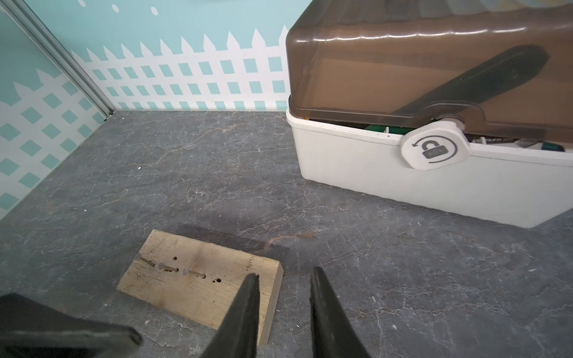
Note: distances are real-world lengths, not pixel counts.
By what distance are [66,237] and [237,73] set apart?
0.462m

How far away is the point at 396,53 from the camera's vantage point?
0.569ft

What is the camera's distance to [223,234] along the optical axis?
0.328m

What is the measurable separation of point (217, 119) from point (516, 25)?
500 mm

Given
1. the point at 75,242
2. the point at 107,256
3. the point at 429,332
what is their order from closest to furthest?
1. the point at 429,332
2. the point at 107,256
3. the point at 75,242

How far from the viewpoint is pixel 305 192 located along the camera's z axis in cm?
35.3

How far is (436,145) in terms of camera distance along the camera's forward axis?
0.195 m

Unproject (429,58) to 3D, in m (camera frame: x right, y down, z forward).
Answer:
(0.117, -0.092, 0.169)

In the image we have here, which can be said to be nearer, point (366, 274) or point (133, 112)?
point (366, 274)

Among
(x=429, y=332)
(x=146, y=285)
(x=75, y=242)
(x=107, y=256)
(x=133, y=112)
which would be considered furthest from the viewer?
(x=133, y=112)

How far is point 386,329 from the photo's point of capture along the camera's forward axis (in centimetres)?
23.6

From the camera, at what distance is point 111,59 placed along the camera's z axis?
0.526m

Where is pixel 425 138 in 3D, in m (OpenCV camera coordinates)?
(0.129, -0.036, 0.192)

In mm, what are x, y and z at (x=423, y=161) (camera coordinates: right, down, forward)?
(140, -17, 212)

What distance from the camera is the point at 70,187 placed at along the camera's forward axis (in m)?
0.440

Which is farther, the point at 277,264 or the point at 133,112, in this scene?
the point at 133,112

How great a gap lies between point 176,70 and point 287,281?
0.539m

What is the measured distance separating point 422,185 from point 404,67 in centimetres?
15.1

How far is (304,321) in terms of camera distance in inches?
9.80

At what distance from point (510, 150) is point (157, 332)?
43.0 cm

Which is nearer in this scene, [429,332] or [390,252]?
[429,332]

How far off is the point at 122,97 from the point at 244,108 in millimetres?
407

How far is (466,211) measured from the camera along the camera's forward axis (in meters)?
0.280
